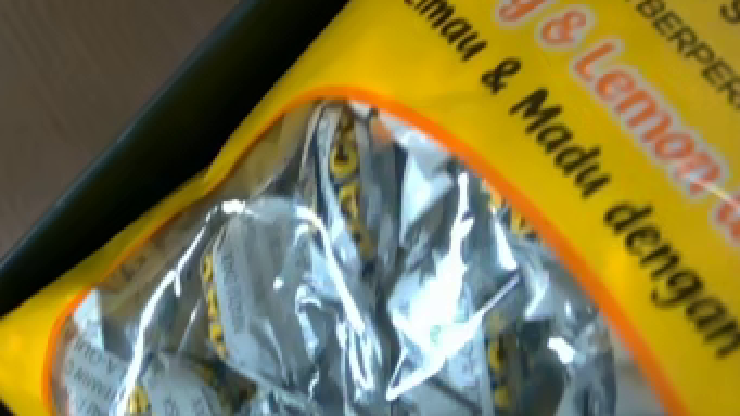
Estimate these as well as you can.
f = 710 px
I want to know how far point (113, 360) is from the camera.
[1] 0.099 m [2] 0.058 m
1
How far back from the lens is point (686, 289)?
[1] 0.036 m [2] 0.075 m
2
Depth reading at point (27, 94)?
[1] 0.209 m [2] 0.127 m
1
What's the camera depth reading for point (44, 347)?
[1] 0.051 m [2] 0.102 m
2
